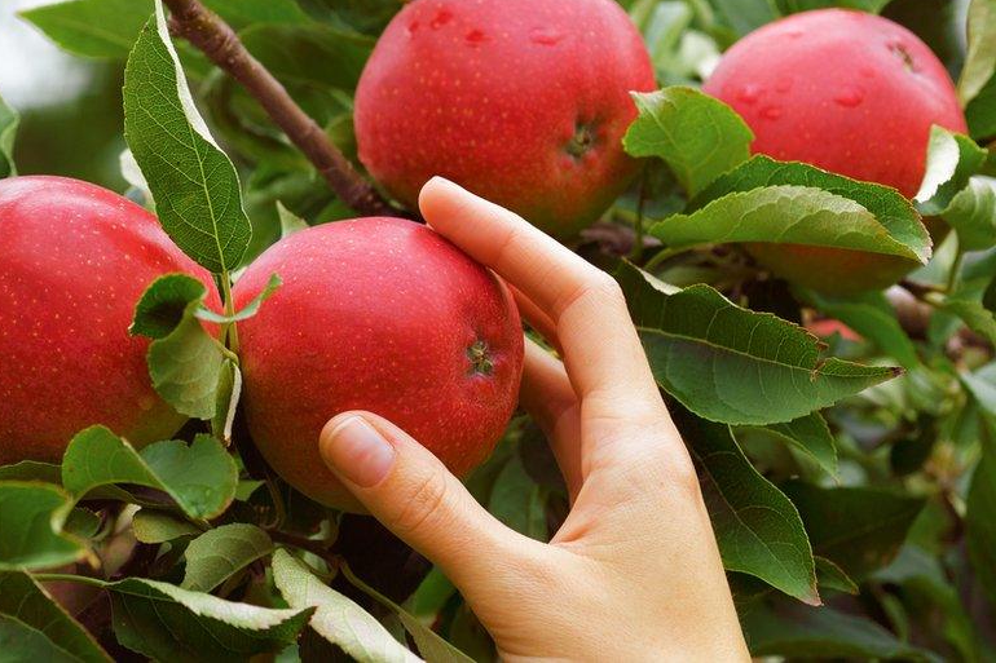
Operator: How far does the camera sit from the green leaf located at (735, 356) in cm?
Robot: approx. 47 centimeters
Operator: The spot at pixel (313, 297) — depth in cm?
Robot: approx. 44 centimeters
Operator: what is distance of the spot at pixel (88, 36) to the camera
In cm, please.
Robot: approx. 59 centimeters
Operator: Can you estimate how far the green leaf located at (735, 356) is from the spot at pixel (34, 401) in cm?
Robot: approx. 18 centimeters
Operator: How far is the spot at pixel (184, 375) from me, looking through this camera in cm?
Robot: approx. 42 centimeters
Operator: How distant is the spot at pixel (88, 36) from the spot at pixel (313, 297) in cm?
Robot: approx. 19 centimeters
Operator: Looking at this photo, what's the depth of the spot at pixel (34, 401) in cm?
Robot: approx. 43 centimeters
